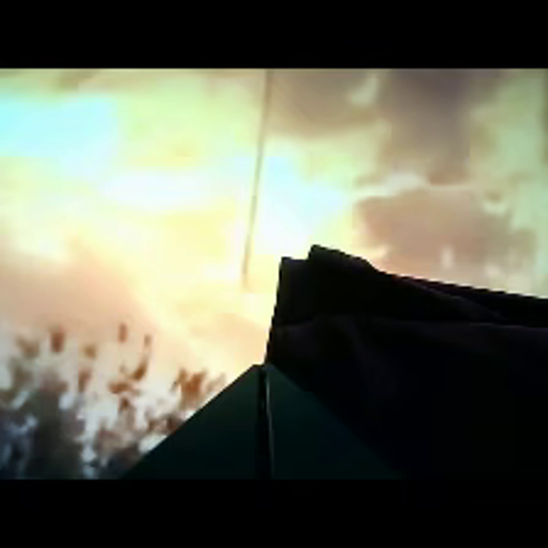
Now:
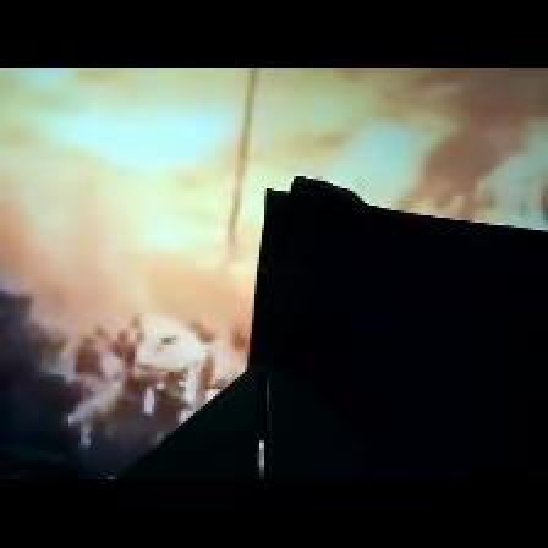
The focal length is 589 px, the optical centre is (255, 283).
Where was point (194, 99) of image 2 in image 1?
[204, 153]
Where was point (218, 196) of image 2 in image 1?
[227, 242]
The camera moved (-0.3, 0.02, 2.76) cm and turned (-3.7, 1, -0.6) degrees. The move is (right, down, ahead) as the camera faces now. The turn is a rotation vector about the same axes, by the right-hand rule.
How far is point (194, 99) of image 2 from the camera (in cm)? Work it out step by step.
Match in image 1: (204, 153)
Lens distortion: small
With the camera's turn undone = (204, 153) rotated by (3.7, -1, 0.6) degrees = (194, 112)
Shift in y = 112 - 99 = 13 px
Pixels from centre = 112 - 283 = -171 px
Depth = (focal length * move down - pixels from centre * move ahead) / shift = (589 * 0.02 - (-171) * 2.76) / 13 = (11.78 - (-471.96)) / 13 = 483.74 / 13 = 37.2 cm
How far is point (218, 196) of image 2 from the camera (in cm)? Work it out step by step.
Match in image 1: (227, 242)
Lens distortion: small
With the camera's turn undone = (227, 242) rotated by (3.7, -1, 0.6) degrees = (217, 203)
Shift in y = 203 - 196 = 7 px, too small to triangulate
Depth by eye ~ 37.1 cm
